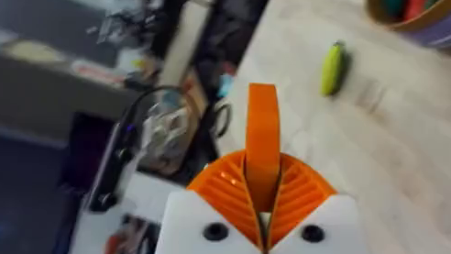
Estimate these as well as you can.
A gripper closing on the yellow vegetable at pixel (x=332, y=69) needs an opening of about 4cm.
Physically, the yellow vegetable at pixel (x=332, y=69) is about 9cm in length.
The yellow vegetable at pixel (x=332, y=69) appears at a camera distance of 54cm.
